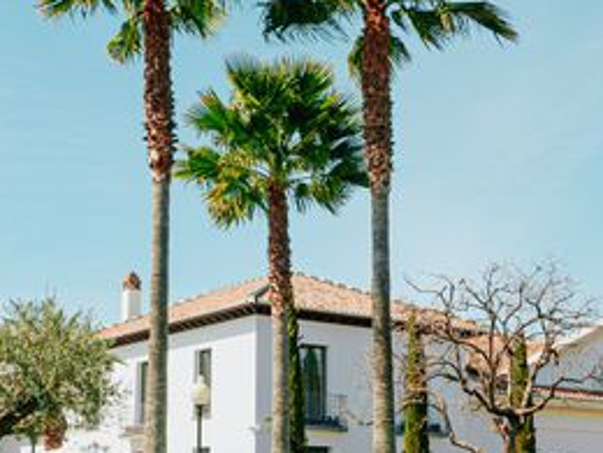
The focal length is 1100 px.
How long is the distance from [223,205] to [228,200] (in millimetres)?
130

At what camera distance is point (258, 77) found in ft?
63.8

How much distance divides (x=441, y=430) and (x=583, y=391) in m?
7.35

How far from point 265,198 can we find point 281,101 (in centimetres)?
191

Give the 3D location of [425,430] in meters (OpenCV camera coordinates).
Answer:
(3.41, 5.65, 30.80)

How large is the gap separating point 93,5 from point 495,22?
6042 millimetres

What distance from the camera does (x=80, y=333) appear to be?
1942 centimetres

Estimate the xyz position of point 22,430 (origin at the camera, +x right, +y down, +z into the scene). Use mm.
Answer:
(-5246, 3824, 20401)

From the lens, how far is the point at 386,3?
52.8 feet

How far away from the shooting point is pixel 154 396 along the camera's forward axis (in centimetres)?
1429

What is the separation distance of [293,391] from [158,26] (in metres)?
14.8

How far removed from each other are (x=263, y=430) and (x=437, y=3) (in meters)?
15.8

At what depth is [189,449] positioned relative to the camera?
3244 cm

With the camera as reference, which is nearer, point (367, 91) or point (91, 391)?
point (367, 91)

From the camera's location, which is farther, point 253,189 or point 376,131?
point 253,189

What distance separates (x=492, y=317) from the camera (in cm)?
1833

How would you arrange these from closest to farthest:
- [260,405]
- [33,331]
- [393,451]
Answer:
1. [393,451]
2. [33,331]
3. [260,405]

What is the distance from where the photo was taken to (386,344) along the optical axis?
14.8 m

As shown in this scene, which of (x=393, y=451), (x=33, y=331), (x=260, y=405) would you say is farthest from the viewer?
(x=260, y=405)

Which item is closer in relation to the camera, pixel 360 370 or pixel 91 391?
pixel 91 391

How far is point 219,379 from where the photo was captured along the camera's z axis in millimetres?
31632

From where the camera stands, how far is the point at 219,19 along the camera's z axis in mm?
17163

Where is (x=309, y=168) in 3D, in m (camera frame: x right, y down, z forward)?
(0.13, -1.04, 19.84)
